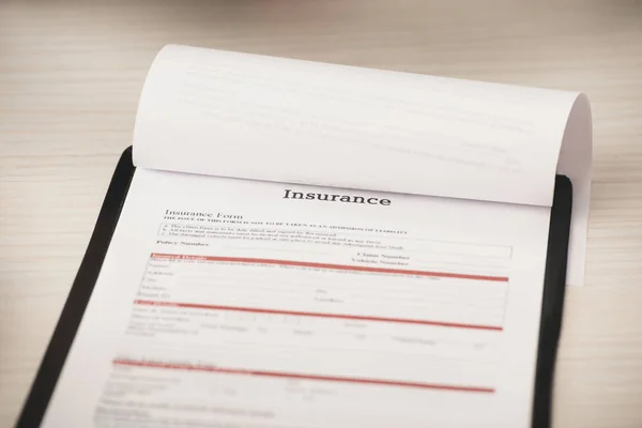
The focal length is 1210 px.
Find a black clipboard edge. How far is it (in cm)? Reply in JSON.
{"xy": [110, 224], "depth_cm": 58.1}
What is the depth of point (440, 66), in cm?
65.6
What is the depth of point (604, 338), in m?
0.532
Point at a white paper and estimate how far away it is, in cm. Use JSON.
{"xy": [362, 130], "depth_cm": 58.1}
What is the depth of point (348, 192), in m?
0.592
